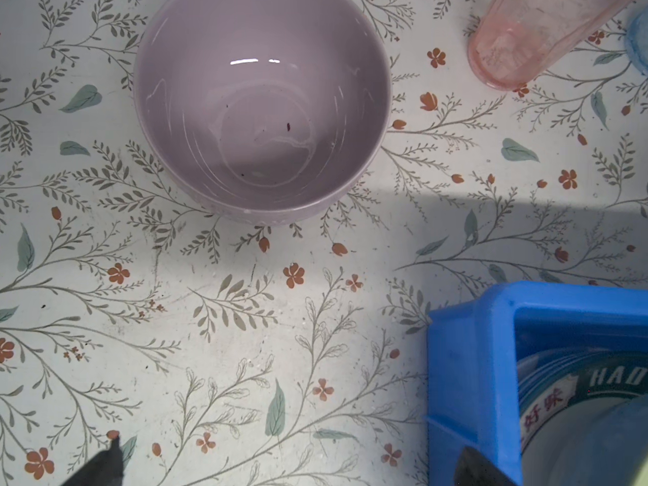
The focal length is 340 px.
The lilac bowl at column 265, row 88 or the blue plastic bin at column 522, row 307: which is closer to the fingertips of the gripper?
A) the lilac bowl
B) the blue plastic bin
B

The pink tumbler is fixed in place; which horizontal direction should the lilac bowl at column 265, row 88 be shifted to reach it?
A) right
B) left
A

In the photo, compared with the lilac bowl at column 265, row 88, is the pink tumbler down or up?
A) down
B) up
B

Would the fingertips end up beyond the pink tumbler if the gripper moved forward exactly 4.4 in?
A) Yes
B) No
B

